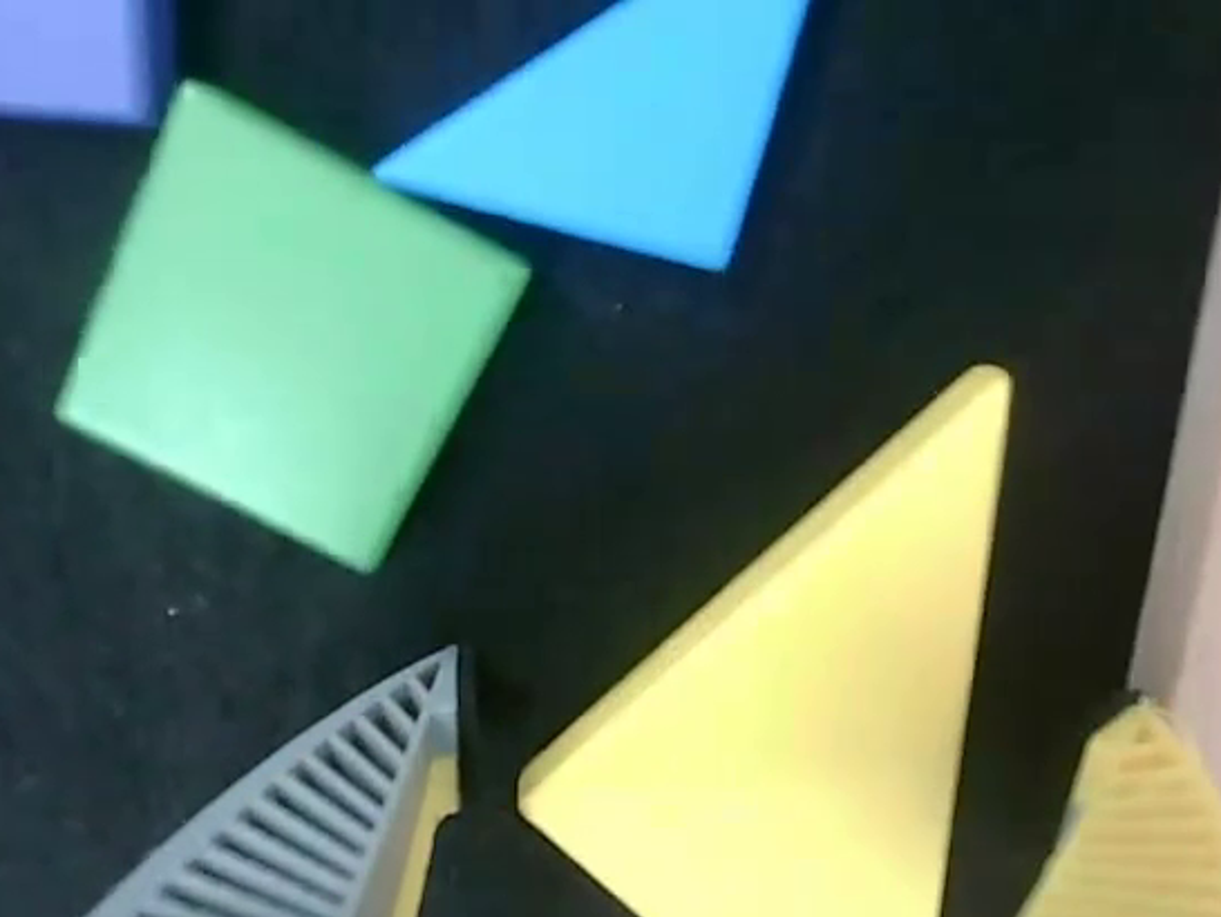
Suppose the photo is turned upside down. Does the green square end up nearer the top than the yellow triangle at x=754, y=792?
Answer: no
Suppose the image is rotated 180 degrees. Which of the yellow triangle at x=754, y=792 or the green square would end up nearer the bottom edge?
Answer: the green square
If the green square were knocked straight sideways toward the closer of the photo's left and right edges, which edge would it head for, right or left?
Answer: left
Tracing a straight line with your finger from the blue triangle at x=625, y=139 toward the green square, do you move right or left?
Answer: left
